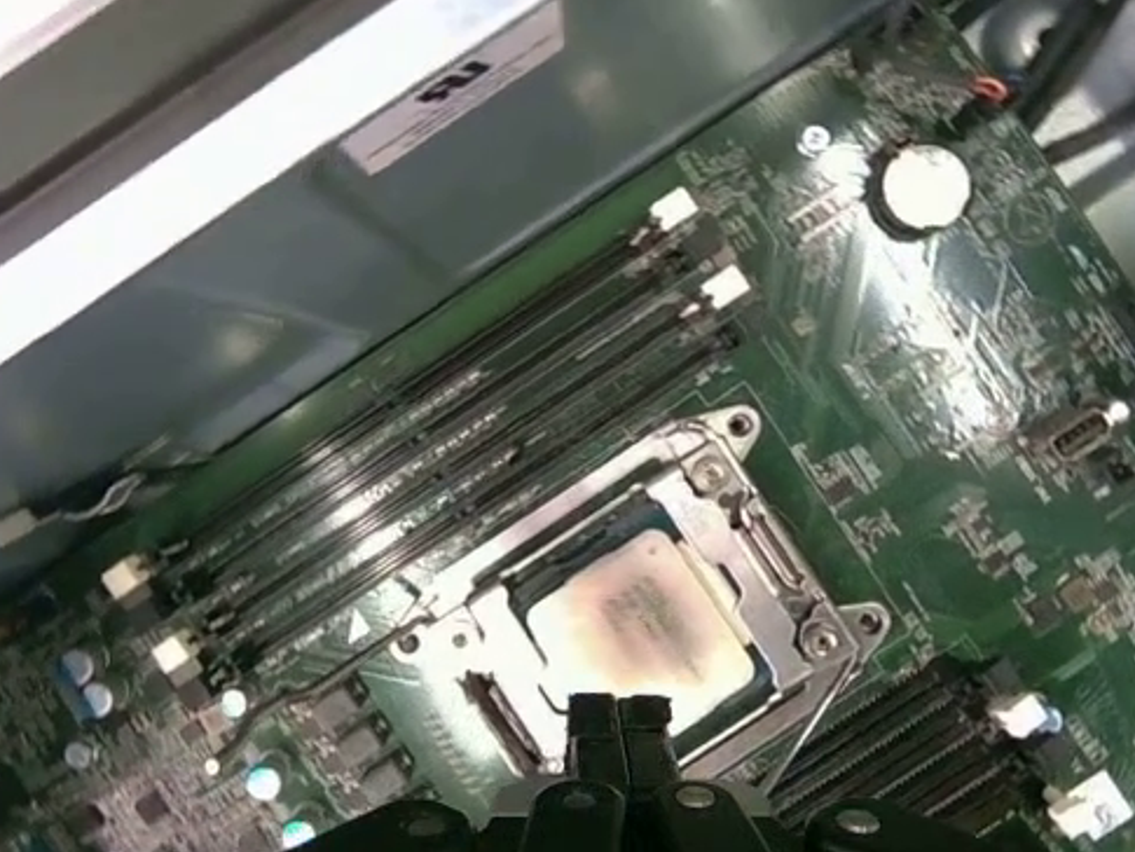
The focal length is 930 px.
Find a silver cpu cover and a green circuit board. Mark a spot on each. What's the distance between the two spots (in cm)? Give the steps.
Silver cpu cover: pixel (654, 579), depth ~ 21.1 cm
Green circuit board: pixel (909, 370), depth ~ 21.9 cm
Gap in the image plane ~ 7.7 cm
Depth gap = 21.9 - 21.1 = 0.8 cm
Straight-line distance = sqrt(gap in the image plane**2 + depth gap**2) = sqrt(7.7**2 + 0.8**2) = 7.7 cm
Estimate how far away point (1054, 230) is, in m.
0.22
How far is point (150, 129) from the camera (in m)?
0.07
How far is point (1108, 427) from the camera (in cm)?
20.5
